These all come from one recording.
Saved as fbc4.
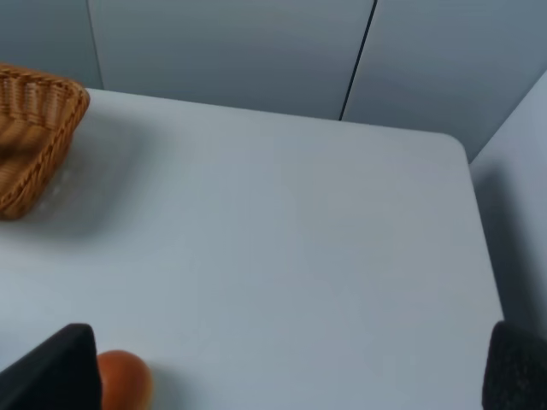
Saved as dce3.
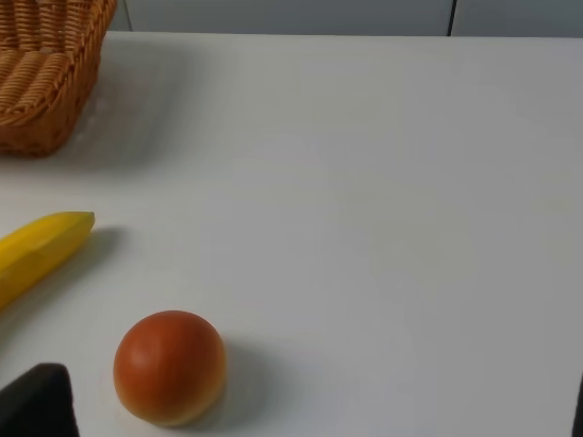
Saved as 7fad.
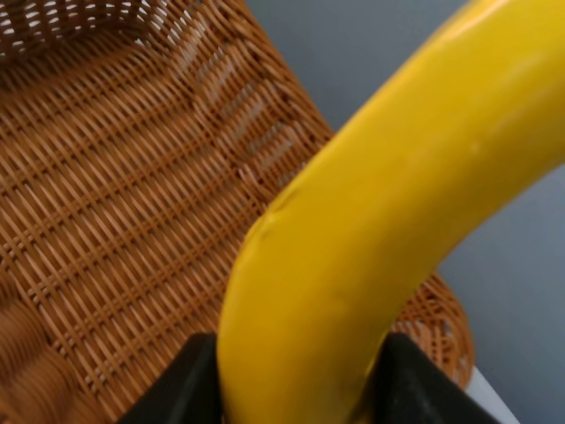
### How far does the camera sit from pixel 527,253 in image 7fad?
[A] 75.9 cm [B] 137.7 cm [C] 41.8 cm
C

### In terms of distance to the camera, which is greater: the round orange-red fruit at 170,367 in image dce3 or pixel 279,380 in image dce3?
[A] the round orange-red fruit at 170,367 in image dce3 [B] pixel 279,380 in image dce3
B

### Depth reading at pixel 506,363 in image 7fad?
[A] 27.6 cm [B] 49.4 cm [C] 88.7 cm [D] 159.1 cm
B

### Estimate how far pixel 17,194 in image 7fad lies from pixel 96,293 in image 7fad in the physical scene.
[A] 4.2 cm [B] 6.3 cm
B

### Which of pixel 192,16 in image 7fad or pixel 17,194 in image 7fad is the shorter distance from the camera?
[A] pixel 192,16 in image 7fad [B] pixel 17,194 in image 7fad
B

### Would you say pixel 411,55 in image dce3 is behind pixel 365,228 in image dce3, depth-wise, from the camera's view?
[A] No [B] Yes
B

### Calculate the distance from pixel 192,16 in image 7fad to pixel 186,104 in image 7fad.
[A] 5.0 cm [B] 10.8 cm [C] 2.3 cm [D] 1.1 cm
A

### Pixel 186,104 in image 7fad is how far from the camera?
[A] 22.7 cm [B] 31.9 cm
B

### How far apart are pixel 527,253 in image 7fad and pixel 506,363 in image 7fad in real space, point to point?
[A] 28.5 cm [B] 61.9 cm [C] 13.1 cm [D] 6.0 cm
C

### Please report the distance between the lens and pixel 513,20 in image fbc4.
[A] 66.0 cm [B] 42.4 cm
A

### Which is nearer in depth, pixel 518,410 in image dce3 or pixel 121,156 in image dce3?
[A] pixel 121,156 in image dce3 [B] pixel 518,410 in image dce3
B

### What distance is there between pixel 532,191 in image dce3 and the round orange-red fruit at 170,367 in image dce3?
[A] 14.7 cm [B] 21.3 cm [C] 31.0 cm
C

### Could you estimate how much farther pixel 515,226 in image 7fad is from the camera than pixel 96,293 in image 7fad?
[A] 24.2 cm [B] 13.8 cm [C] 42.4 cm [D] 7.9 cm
B

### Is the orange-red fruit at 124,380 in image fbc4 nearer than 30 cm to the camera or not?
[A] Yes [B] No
B

